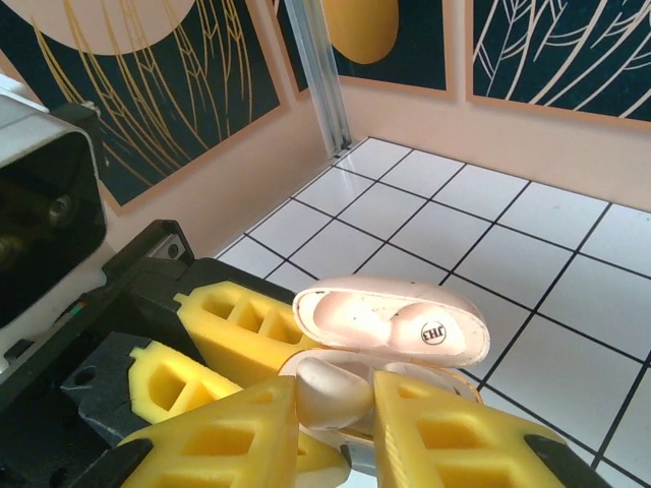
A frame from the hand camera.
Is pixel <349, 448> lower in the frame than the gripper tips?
yes
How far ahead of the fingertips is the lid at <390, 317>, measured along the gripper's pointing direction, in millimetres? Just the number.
19
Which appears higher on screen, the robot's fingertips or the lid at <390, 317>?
the lid at <390, 317>
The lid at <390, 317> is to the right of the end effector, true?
yes
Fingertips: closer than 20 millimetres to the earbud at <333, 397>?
yes
